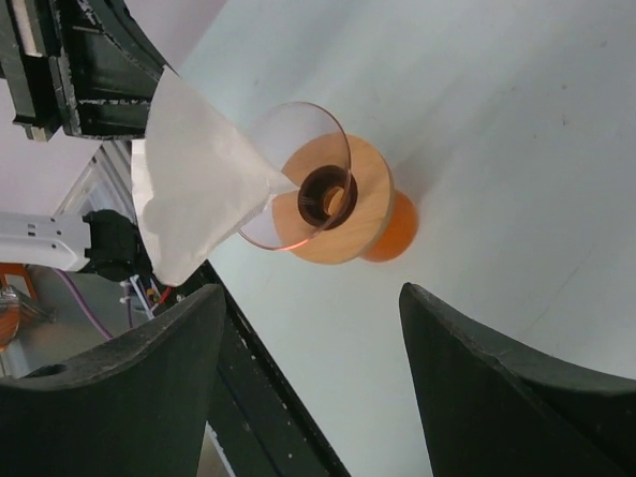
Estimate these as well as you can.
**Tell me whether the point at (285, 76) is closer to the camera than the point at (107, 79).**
No

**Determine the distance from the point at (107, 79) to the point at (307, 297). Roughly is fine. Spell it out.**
Thirty-five centimetres

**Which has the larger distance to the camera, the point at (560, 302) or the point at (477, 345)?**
The point at (560, 302)

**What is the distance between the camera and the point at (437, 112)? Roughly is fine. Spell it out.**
Forty-nine centimetres

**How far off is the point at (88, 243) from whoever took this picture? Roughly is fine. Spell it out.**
Fifty-four centimetres

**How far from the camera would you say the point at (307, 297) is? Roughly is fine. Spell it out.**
Fifty-three centimetres

